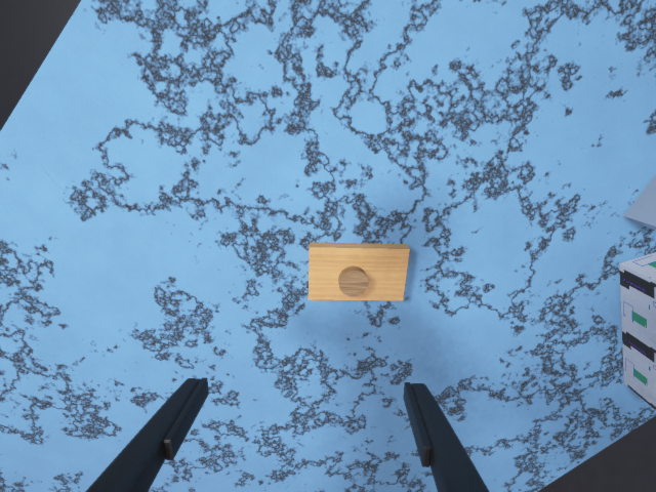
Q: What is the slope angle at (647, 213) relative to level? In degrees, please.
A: approximately 90 degrees
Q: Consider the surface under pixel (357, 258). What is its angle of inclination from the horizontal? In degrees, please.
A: approximately 0 degrees
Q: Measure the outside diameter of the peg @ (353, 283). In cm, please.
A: approximately 2.2 centimeters
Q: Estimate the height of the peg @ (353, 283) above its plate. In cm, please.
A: approximately 0.8 centimeters
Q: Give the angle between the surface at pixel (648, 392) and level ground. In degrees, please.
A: approximately 90 degrees
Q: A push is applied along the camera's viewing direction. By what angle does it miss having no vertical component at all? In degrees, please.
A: approximately 69 degrees
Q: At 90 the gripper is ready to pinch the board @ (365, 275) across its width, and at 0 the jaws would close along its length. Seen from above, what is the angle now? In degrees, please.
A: approximately 2 degrees
